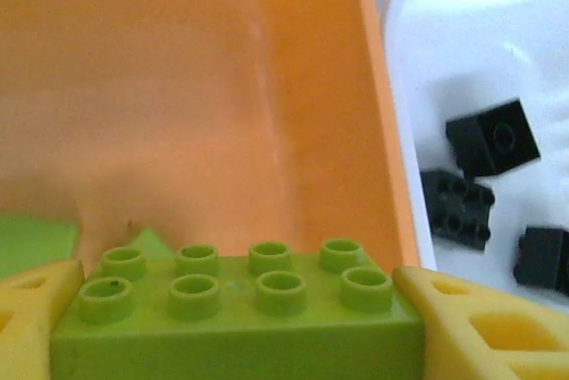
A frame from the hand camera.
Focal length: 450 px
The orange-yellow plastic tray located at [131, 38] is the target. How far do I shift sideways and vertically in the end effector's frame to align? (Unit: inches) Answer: left: 1.8 and up: 0.9
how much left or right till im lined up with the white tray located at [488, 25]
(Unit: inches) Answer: right: 5.2
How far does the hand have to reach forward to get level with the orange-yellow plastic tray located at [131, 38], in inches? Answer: 4.5
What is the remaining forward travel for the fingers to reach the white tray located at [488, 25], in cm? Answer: 16.5
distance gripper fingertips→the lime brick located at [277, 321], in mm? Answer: 19
